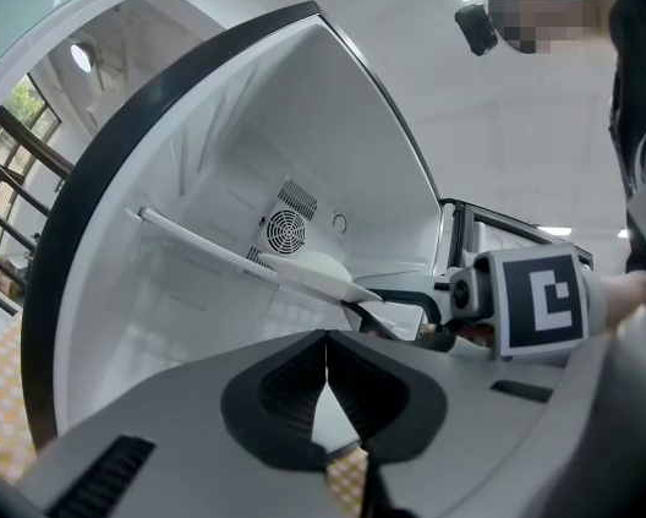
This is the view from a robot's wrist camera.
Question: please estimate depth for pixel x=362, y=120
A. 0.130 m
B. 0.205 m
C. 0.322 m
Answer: B.

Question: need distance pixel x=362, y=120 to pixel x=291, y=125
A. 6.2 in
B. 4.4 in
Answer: B.

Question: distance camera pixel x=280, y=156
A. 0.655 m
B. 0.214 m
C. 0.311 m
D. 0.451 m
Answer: C.

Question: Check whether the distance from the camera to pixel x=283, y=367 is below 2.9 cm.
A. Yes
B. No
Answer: B.

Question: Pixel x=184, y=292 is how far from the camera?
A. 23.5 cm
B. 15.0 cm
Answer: A.

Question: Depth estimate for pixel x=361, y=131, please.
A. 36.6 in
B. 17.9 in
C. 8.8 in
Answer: C.

